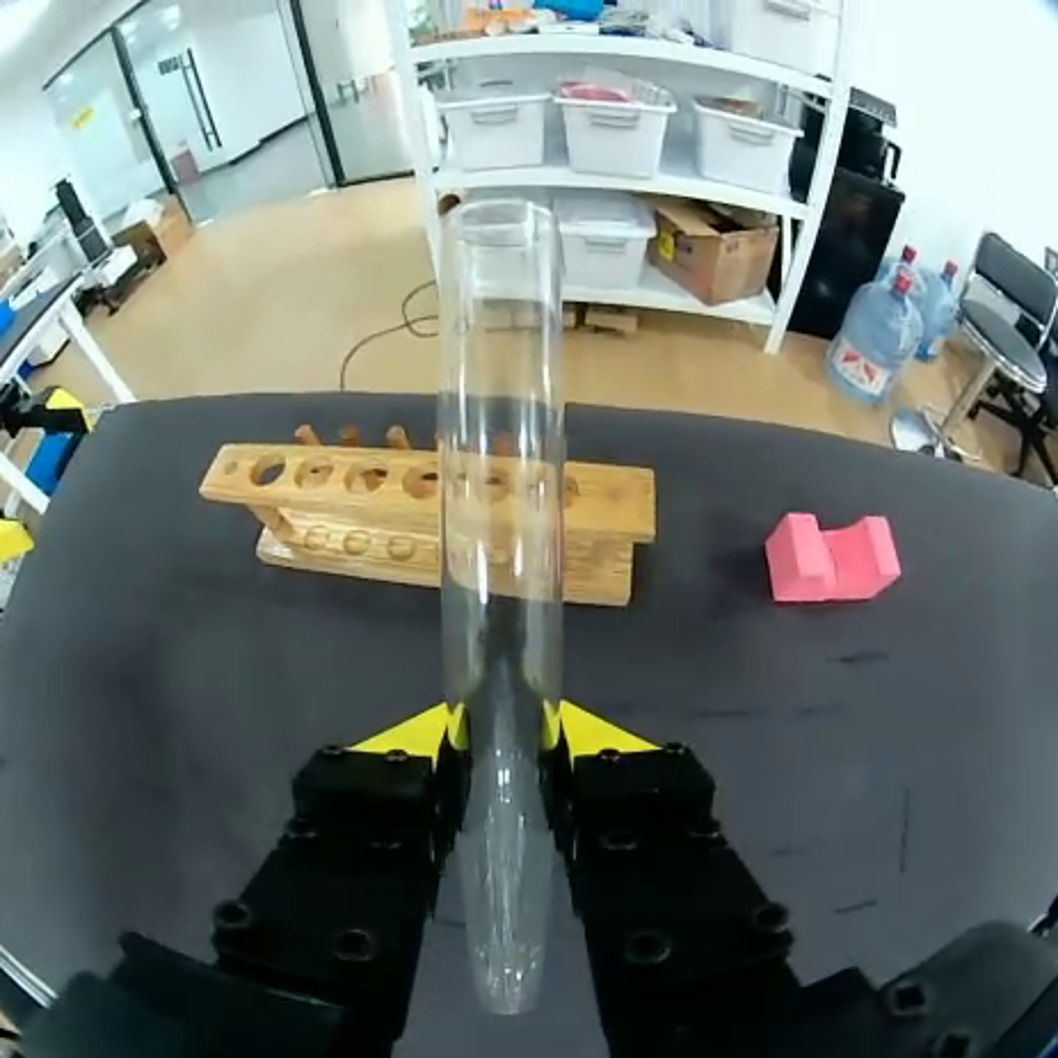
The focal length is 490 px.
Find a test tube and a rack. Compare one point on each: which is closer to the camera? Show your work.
Test tube: at (499, 417), depth ≈ 9.0 cm
Rack: at (439, 177), depth ≈ 108.6 cm
Compare the depths: 9.0 < 108.6
Answer: test tube
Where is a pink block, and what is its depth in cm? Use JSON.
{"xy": [839, 565], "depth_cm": 25.5}
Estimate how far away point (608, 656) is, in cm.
25.9
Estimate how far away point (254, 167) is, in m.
2.614
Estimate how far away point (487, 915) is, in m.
0.083
